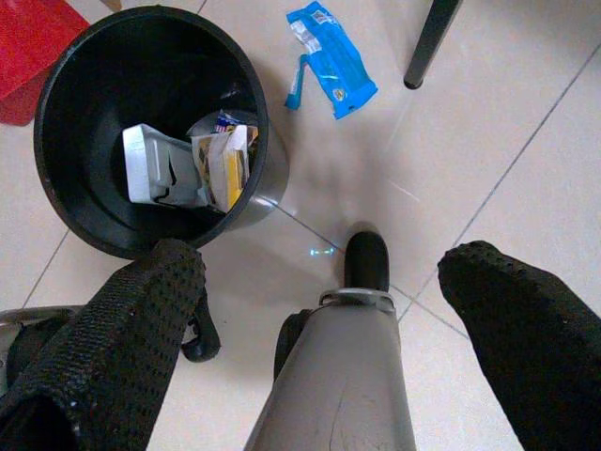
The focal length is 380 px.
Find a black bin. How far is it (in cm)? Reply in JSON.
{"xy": [157, 66], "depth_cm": 46.2}
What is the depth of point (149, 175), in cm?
50.1
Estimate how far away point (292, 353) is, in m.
0.203
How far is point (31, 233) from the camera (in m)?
0.699
